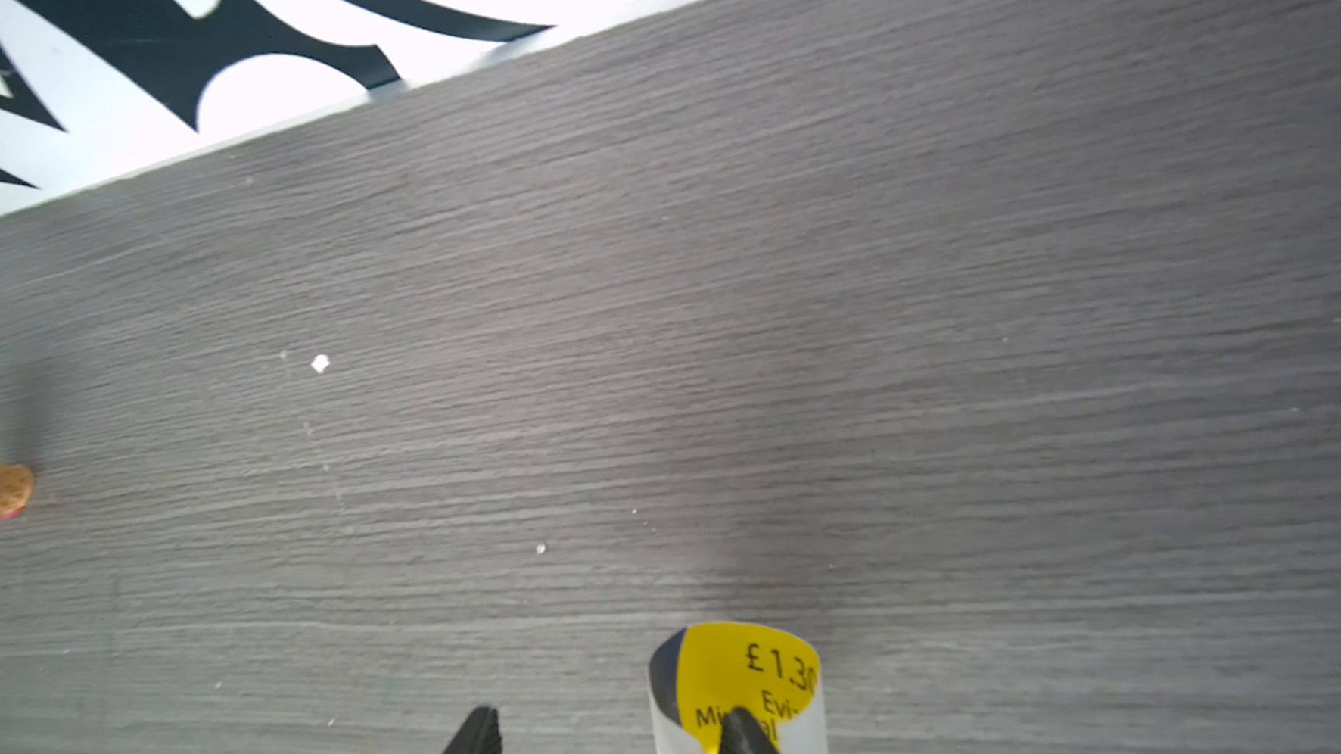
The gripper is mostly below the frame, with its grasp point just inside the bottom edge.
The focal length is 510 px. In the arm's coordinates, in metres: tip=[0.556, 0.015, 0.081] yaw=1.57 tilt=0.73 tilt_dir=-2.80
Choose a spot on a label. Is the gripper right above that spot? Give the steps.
Label: at (745, 691)
Where the gripper would land: (678, 667)
Offset right in the picture ≈ 0.023 m
Offset up in the picture ≈ 0.007 m (measured parallel to the ground, though from here the point appears below the landing spot)
Picture right, in the arm's axes = (cos(yaw), sin(yaw)) = (cos(1.57), sin(1.57)) = (0.001, 1.000)
Picture up, in the arm's axes = (-sin(yaw), cos(yaw)) = (-1.000, 0.001)
Move = offset right · picture right + offset up · picture up = 0.023 · (0.001, 1.000) + 0.007 · (-1.000, 0.001) = (-0.007, 0.023) m
Target = tip + move = (0.556, 0.015) + (-0.007, 0.023) = (0.549, 0.038) m
Length of the move = √((-0.007)² + 0.023²) = 0.024 m
Lined up (within 0.02 m)? 0.024 ≥ 0.02, so no
